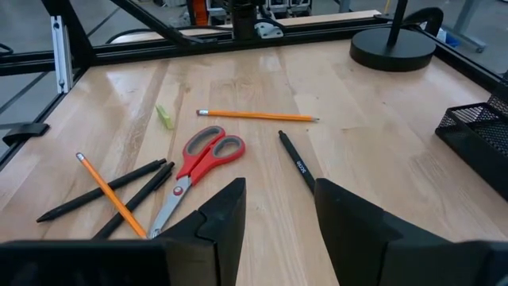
Which way should the gripper drift, right or left, to steer clear of the black pen at (x=152, y=166)? Right
If the gripper moved sideways into the black pen at (x=152, y=166), which side of the gripper, left or right, would lead into the contact, as the camera sees it? Left
Swiping the pencil at (x=108, y=191) toward the gripper: right or left, from the camera's view? Right
